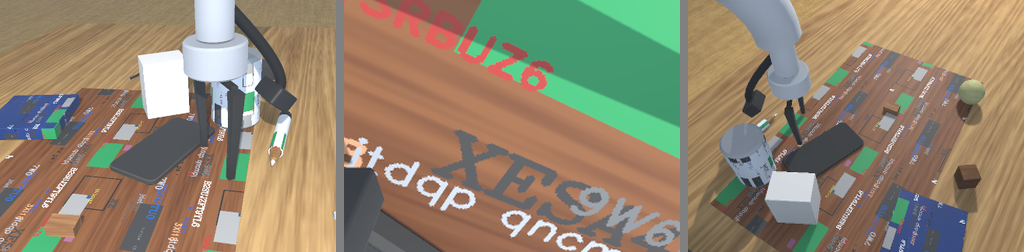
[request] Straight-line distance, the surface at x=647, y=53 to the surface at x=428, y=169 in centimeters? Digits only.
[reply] 4.8
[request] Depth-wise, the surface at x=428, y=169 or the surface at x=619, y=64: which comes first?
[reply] surface at x=619, y=64
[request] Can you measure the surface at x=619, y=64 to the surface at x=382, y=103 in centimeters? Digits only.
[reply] 4.2
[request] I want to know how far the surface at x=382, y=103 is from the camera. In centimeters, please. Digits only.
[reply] 9.9
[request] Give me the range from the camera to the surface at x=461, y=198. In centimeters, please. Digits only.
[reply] 11.4
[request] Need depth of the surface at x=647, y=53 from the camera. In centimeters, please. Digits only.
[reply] 8.6
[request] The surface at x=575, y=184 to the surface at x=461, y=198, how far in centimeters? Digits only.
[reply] 2.3
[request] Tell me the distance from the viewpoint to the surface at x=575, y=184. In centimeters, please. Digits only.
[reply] 10.8
